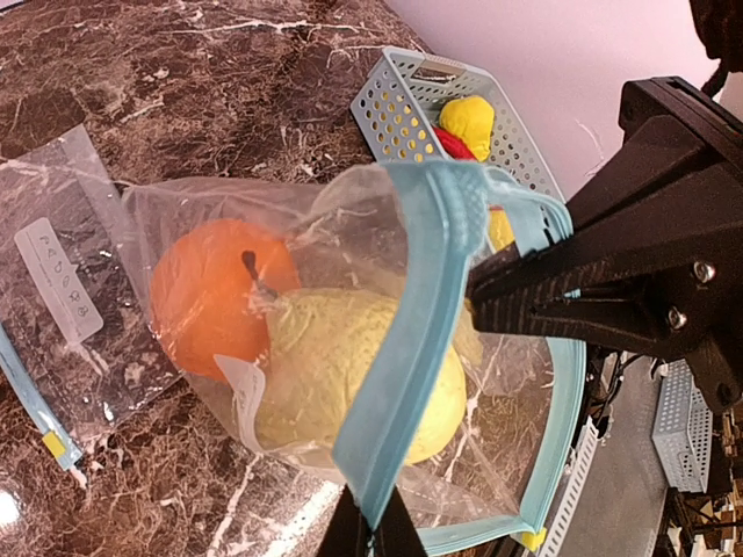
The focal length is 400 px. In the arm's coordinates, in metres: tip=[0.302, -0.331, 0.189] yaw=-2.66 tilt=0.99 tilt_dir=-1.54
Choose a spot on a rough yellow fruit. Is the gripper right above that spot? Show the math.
Rough yellow fruit: at (326, 331)
Going straight down, the gripper lands at: (219, 462)
Error right in the picture ≈ 0.002 m
Error up in the picture ≈ 0.052 m
Picture right, in the arm's axes = (cos(yaw), sin(yaw)) = (cos(-2.66), sin(-2.66)) = (-0.886, -0.463)
Picture up, in the arm's axes = (-sin(yaw), cos(yaw)) = (0.463, -0.886)
Move = error right × picture right + error up × picture up = 0.002 × (-0.886, -0.463) + 0.052 × (0.463, -0.886) = (0.022, -0.047) m
Goal = tip + move = (0.302, -0.331) + (0.022, -0.047) = (0.324, -0.378) m
Distance to move = √(0.022² + (-0.047)²) = 0.052 m
Lined up (within 0.02 m)? 0.052 ≥ 0.02, so no
